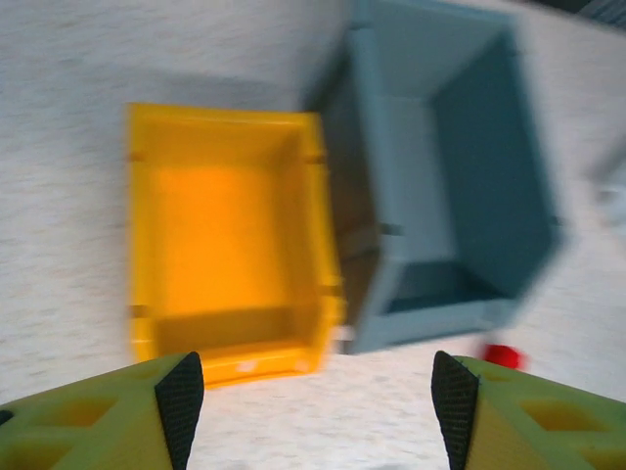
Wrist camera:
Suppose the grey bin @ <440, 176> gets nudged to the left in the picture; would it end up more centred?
yes
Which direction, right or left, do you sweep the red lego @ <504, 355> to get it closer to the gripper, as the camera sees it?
left
